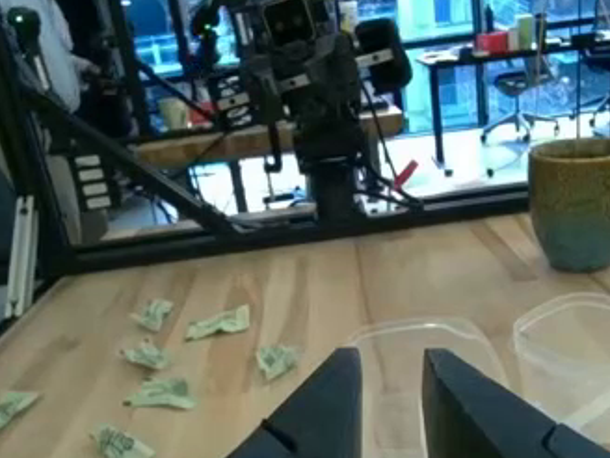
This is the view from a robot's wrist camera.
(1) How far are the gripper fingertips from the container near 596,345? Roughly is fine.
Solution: 39 cm
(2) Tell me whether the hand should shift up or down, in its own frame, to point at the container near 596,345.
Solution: down
